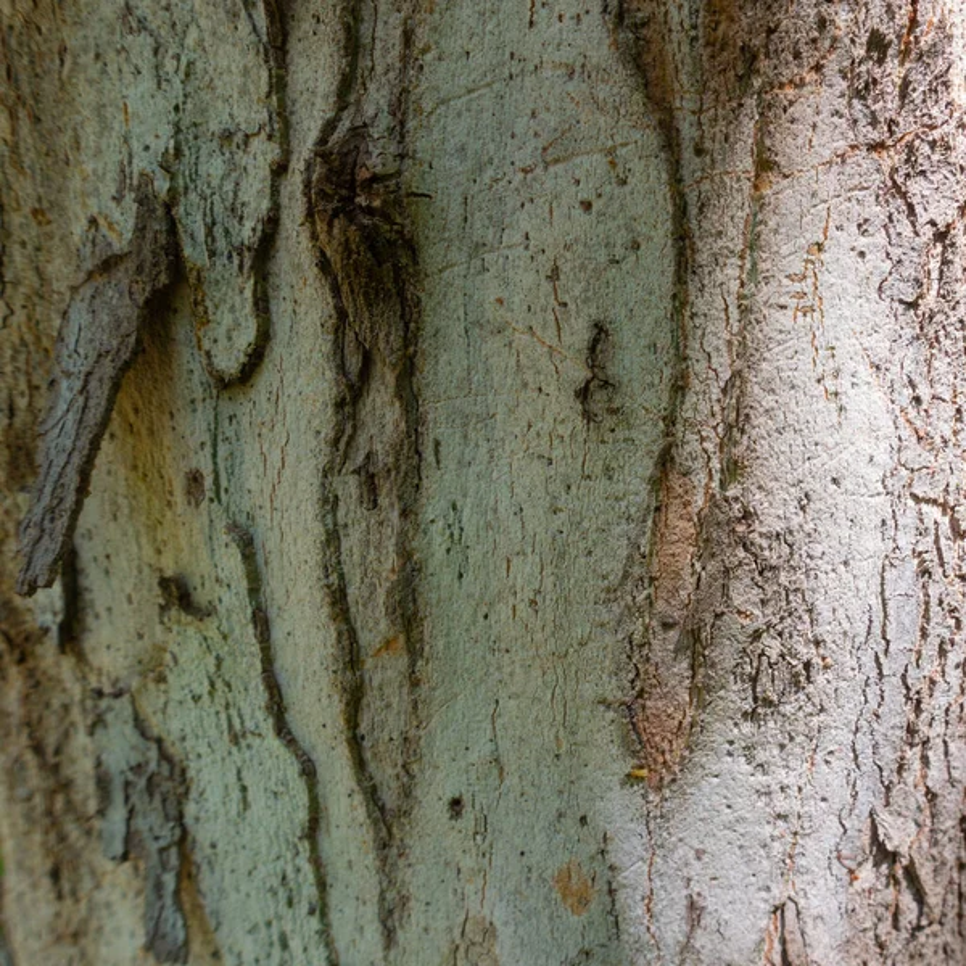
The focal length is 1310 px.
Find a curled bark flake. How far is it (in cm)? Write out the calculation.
Location: (92, 382)
Edges: (24, 594), (150, 182)
Apparent size = sqrt((150 - 24)**2 + (594 - 182)**2) = 431 px
Real size ~ 14.5 cm
Distance = focal length * real size / apparent size = 1310 * 14.5 / 431 = 44.1 cm
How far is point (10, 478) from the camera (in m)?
0.471
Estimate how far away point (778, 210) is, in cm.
37.2
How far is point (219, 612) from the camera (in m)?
0.445
